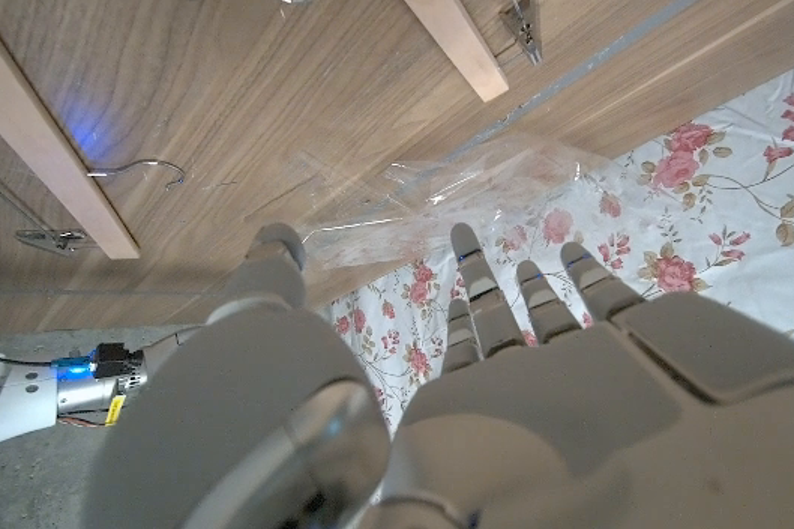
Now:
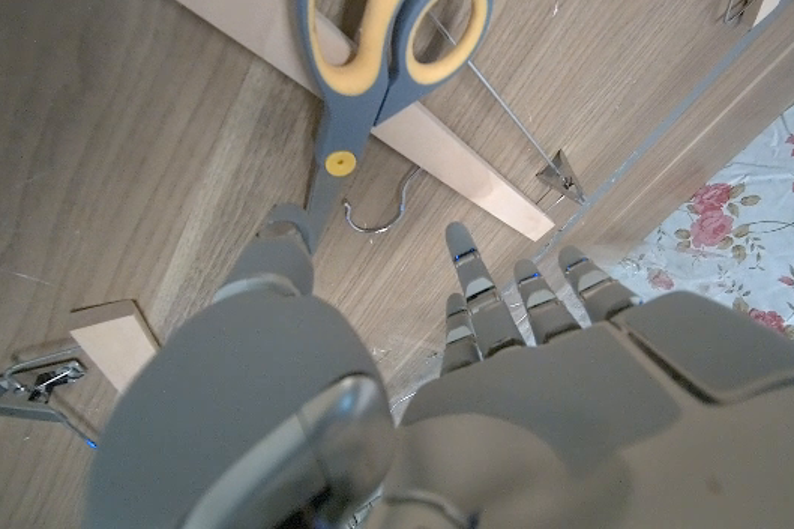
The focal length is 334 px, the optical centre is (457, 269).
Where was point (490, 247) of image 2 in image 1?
[436, 91]
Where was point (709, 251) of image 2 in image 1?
[664, 191]
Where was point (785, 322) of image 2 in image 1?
[696, 274]
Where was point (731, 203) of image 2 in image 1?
[704, 150]
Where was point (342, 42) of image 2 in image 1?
out of view
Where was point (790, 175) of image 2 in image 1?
[769, 137]
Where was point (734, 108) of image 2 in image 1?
[747, 33]
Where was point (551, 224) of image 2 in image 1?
[506, 87]
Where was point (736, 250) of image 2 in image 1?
[687, 197]
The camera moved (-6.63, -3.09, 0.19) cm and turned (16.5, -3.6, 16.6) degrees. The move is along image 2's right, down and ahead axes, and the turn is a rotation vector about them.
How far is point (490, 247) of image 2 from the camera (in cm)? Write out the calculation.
Match in image 1: (436, 91)
Lens distortion: small, but non-square pixels can throw off triangulation
Estimated depth ≈ 36.8 cm
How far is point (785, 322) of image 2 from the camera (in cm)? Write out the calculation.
Match in image 1: (696, 274)
Lens distortion: small
With the camera's turn undone = (696, 274) rotated by (-16.5, 3.6, -16.6) degrees = (738, 296)
Parallax in x = 738 - 785 = -47 px
Pixels from centre = 738 - 457 = 281 px
Depth = (focal length * move right - pixels from centre * move ahead) / parallax = (334 * (-6.63) - 281 * 0.19) / (-47) = (-2214.42 - 53.39) / (-47) = -2267.81 / (-47) = 48.3 cm
